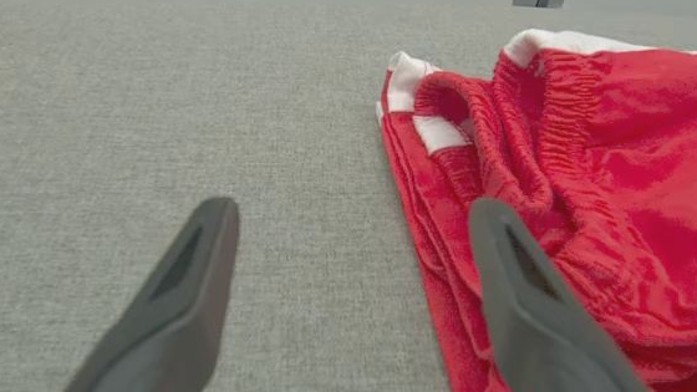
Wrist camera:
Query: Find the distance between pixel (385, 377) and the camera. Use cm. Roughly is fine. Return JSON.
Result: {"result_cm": 17}
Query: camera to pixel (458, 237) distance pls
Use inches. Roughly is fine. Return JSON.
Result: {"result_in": 8}
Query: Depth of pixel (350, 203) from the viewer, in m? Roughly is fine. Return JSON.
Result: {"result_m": 0.22}
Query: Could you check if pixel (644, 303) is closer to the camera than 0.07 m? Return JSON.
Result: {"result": false}
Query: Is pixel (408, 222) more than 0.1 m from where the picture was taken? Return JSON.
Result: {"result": true}
